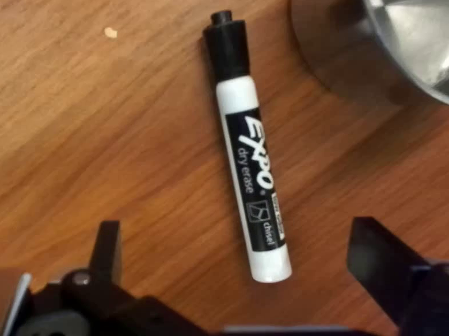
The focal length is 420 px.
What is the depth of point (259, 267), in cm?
18.9
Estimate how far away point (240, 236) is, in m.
0.203
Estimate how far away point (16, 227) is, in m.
0.194
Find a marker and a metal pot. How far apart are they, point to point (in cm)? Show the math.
Marker: at (224, 34), depth ≈ 16.9 cm
Metal pot: at (403, 35), depth ≈ 18.6 cm
Gap in the image plane ≈ 8.1 cm
Depth gap = 18.6 - 16.9 = 1.7 cm
Distance = sqrt(gap in the image plane^2 + depth gap^2) = sqrt(8.1^2 + 1.7^2) = 8.3 cm
